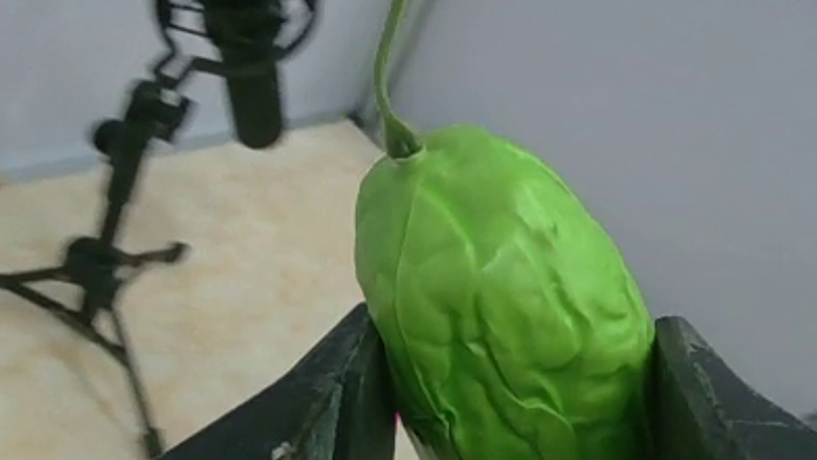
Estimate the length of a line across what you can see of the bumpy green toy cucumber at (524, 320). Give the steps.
True span ≈ 3.6 cm
Edge pixels: (390, 363), (637, 286)
Apparent span = √((637 − 390)² + (363 − 286)²) = 259 px
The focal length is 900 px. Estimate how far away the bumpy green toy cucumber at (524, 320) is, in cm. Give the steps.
Depth = focal length × true span ÷ apparent span = 900 × 3.6 ÷ 259 = 12.5 cm
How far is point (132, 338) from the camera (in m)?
0.609
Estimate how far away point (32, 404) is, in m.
0.538
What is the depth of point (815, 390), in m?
0.796
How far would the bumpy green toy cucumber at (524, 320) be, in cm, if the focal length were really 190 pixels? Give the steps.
Depth = focal length × true span ÷ apparent span = 190 × 3.6 ÷ 259 = 2.6 cm
